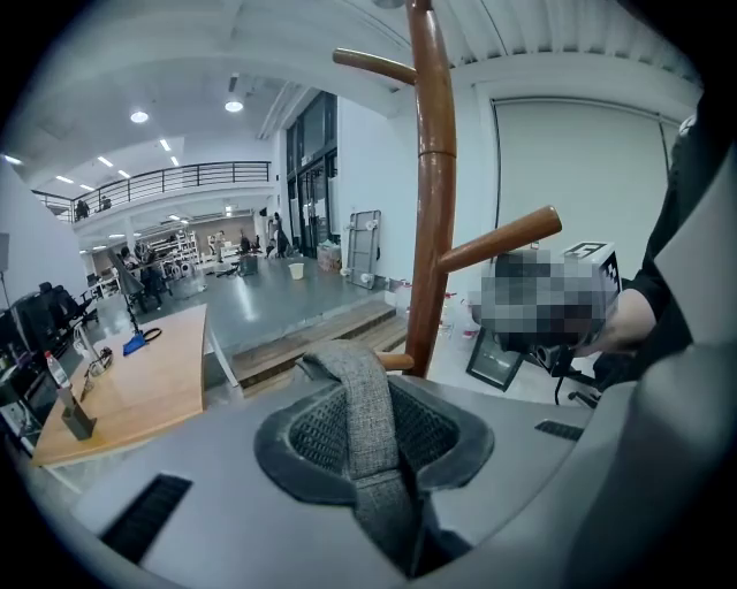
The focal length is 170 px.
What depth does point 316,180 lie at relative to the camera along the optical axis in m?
3.56

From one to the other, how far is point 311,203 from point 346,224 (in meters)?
1.87

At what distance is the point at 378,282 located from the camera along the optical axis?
2.56 meters

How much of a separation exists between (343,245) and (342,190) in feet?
3.13

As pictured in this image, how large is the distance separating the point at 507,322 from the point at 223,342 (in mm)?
1936

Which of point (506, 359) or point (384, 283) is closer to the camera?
point (506, 359)

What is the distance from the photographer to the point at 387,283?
2.44m

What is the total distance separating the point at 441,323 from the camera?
70.18 inches

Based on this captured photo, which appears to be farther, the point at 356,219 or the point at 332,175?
the point at 332,175

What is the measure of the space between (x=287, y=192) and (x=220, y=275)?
126.81 inches

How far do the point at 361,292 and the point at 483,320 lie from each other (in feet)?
7.30

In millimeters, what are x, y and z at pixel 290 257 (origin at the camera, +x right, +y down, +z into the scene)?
(-2335, -1048, 4913)

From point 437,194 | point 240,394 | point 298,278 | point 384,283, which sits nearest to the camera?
point 437,194

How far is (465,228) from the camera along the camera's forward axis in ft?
5.06

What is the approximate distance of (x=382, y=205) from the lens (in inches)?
86.47

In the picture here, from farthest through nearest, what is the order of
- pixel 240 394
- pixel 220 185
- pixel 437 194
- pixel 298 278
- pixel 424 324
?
pixel 220 185 > pixel 298 278 > pixel 240 394 > pixel 424 324 > pixel 437 194

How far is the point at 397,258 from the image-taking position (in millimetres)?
2252

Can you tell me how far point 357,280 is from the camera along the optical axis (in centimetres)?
267.1

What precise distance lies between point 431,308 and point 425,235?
67 millimetres

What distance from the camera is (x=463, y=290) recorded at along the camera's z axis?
5.429 feet

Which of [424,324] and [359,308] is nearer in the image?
[424,324]

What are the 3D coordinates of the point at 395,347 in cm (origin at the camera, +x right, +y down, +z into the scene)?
(27.6, 57.4, 170.7)

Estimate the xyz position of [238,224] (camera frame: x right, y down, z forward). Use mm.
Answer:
(-5721, -2969, 6351)
